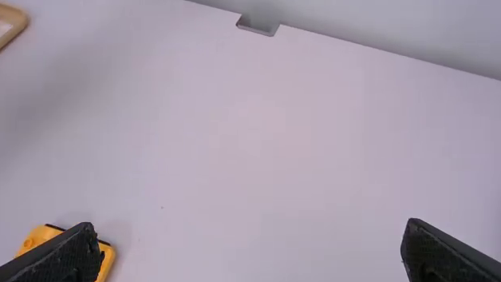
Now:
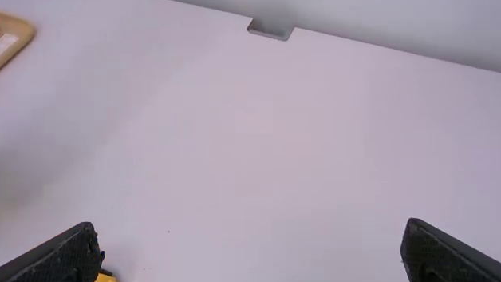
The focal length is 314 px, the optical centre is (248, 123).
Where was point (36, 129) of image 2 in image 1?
[32, 113]
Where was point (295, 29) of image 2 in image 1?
[281, 26]
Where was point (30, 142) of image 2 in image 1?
[27, 126]
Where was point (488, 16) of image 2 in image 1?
[451, 18]
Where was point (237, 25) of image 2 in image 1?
[226, 21]
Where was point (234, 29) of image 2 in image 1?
[224, 25]
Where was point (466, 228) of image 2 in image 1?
[426, 203]
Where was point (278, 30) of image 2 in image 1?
[264, 26]
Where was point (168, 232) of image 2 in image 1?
[162, 207]
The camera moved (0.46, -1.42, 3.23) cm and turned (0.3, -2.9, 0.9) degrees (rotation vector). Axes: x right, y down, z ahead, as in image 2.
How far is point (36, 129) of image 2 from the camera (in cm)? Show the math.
In image 1: (32, 113)
Lens distortion: small
With the camera's turn undone = (32, 113) rotated by (-0.3, 2.9, -0.9) degrees = (55, 118)
Parallax in x = 55 - 36 = 19 px
Pixels from centre = 55 - 248 = -193 px
Depth = (focal length * move right - pixels from centre * move ahead) / parallax = (314 * 0.46 - (-193) * 3.23) / 19 = (144.44 - (-623.39)) / 19 = 767.83 / 19 = 40.4 cm
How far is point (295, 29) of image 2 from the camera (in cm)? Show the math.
In image 1: (281, 26)
Lens distortion: small
With the camera's turn undone = (281, 26) rotated by (-0.3, 2.9, -0.9) degrees = (296, 27)
Parallax in y = 27 - 29 = -2 px, too small to triangulate
Depth: about 45.1 cm
